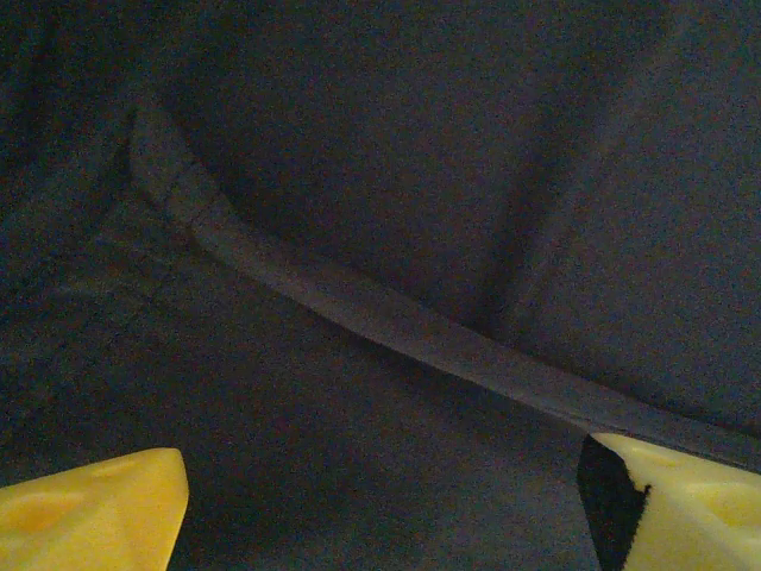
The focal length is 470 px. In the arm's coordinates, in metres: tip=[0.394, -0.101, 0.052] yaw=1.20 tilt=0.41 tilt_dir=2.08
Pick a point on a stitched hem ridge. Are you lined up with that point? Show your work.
Stitched hem ridge: pixel (392, 327)
Going straight down, the gripper lands at: (345, 393)
Error right in the image ≈ 0.013 m
Error up in the image ≈ 0.018 m
Image right, in the arm's axes = (cos(yaw), sin(yaw)) = (cos(1.20), sin(1.20)) = (0.362, 0.932)
Image up, in the arm's axes = (-sin(yaw), cos(yaw)) = (-0.932, 0.362)
Move = error right × image right + error up × image up = 0.013 × (0.362, 0.932) + 0.018 × (-0.932, 0.362) = (-0.012, 0.019) m
New position = tip + move = (0.394, -0.101) + (-0.012, 0.019) = (0.382, -0.082) m
Distance to move = √((-0.012)² + 0.019²) = 0.022 m
Lined up (within 0.02 m)? 0.022 ≥ 0.02, so no
